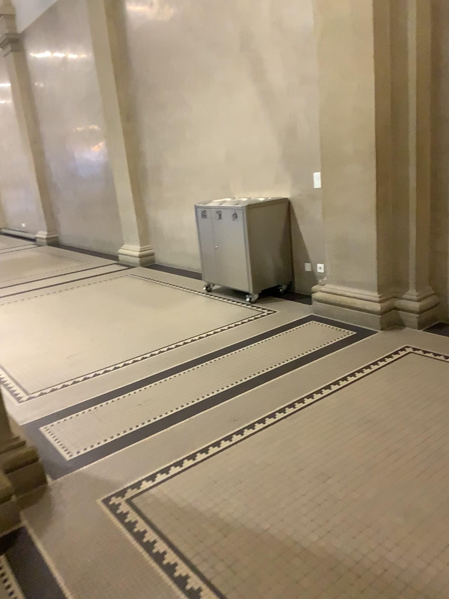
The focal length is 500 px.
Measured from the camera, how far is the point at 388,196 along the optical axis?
3.91 m

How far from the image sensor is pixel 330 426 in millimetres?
2713

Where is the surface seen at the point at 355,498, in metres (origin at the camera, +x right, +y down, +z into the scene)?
(0.57, 0.88, 2.13)

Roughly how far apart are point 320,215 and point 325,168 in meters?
0.42

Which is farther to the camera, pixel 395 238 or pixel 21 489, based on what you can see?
pixel 395 238

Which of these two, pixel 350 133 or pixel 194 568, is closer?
pixel 194 568

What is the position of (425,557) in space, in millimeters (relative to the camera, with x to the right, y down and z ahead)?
(734, 958, 1804)

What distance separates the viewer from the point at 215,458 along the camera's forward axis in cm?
253

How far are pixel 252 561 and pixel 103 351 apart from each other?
103 inches

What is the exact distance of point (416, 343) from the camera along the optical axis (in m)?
3.66

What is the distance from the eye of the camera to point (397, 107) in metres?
3.76

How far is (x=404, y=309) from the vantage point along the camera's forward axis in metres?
4.00

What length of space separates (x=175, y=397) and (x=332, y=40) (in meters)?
2.93

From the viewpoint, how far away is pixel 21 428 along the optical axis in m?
2.79

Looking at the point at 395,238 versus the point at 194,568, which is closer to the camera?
the point at 194,568

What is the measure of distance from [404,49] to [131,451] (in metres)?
3.36

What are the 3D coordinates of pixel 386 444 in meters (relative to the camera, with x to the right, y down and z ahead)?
(0.81, 0.76, 2.48)

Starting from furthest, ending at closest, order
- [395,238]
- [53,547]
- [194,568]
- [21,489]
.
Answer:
[395,238] > [21,489] > [53,547] > [194,568]

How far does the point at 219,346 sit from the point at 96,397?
1.11 metres

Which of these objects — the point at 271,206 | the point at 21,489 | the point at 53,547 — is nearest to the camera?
the point at 53,547

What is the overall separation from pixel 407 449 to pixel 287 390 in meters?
0.90

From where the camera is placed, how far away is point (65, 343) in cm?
441

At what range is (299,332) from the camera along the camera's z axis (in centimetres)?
416
